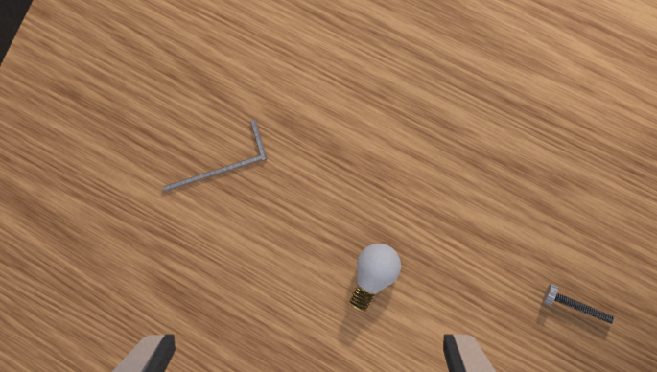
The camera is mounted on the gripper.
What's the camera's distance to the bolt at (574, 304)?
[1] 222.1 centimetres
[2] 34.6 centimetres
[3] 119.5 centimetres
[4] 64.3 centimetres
[2]

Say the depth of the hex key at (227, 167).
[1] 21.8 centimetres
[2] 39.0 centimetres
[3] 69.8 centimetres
[2]

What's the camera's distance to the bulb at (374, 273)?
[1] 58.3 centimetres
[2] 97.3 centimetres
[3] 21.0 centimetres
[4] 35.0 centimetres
[4]

